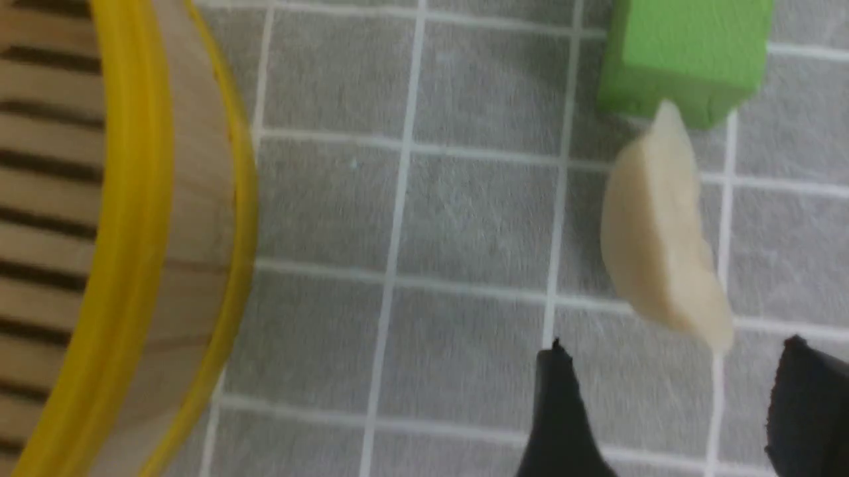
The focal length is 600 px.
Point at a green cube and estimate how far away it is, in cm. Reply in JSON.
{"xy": [685, 55], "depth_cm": 15.0}
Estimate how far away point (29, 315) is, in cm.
15.8
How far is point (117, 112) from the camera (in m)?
0.124
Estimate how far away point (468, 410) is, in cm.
17.5
